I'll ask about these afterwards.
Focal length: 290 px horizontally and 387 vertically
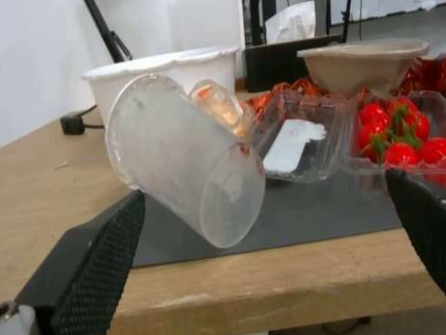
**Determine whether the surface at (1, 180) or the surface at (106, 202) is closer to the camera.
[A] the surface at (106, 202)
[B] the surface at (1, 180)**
A

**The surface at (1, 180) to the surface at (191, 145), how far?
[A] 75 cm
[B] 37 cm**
B

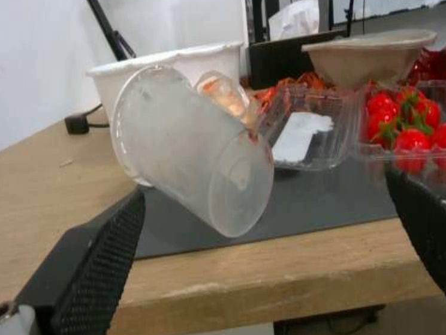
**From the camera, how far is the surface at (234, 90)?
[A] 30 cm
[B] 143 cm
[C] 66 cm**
A

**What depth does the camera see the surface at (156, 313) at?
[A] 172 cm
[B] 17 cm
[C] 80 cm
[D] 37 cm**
B

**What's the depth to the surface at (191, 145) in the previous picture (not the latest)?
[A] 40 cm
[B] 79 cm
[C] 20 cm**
C

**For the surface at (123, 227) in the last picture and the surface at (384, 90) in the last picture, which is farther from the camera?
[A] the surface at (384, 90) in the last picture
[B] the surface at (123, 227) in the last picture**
A

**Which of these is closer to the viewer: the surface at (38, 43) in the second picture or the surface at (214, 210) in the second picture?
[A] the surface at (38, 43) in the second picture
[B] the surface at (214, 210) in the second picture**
B

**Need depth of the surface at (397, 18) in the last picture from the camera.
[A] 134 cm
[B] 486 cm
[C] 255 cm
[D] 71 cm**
C

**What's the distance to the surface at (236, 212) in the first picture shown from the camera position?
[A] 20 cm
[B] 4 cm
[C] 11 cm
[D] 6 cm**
A

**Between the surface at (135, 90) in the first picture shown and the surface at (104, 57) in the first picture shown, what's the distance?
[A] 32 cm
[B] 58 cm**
B

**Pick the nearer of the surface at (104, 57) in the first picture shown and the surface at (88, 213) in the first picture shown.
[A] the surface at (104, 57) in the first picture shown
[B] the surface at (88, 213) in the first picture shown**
B

